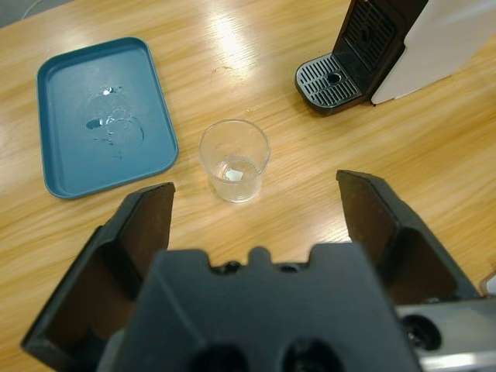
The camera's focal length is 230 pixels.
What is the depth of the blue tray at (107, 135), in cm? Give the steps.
Physical size ≈ 17.1 cm
Edge pixels: (40, 134), (163, 97)
Size in pixels = √((163 − 40)² + (134 − 97)²) = 128 px
Distance = focal length × physical size / size in pixels = 230 × 17.1 / 128 = 30.7 cm
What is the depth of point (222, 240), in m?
0.29
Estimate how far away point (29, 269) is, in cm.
26.9
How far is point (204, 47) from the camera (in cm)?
36.6
